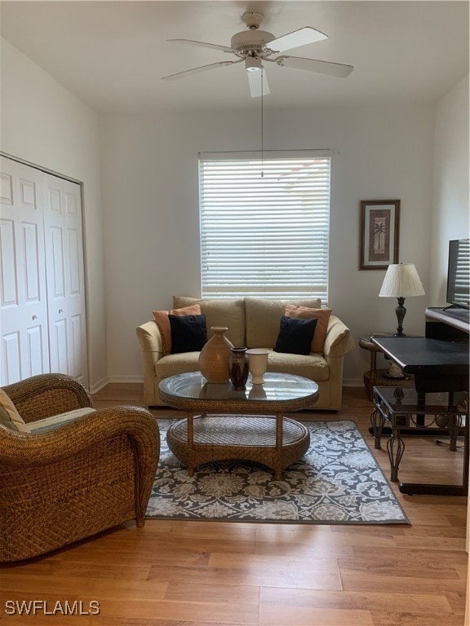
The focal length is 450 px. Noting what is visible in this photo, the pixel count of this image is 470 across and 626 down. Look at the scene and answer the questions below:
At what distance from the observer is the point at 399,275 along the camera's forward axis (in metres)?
4.04

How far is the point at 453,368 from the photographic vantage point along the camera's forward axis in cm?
242

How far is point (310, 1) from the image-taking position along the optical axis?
2.62 m

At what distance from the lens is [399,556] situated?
6.69 ft

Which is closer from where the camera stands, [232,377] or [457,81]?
[232,377]

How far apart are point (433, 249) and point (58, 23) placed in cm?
369

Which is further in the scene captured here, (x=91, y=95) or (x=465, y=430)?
(x=91, y=95)

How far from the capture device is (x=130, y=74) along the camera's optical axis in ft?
12.0

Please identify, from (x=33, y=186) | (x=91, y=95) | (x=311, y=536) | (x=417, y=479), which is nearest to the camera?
(x=311, y=536)

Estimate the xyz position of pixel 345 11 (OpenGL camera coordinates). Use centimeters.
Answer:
(67, 182, -272)

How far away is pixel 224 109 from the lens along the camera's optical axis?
454 centimetres

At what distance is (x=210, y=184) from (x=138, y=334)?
1829mm

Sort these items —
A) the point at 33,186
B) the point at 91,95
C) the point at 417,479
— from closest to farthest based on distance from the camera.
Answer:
1. the point at 417,479
2. the point at 33,186
3. the point at 91,95

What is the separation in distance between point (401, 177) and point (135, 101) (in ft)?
8.89

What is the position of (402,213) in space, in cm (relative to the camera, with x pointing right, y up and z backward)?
(169, 100, -454)

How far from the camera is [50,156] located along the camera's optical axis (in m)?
3.70

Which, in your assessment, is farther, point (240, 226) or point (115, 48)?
point (240, 226)

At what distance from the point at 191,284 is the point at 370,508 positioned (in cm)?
298

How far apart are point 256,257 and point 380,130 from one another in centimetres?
175

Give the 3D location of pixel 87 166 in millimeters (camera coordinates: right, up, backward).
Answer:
(-1454, 1446, -4441)

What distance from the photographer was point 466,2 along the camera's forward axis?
2.61m

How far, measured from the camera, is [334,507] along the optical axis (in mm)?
2432

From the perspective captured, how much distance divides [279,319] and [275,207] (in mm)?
1213
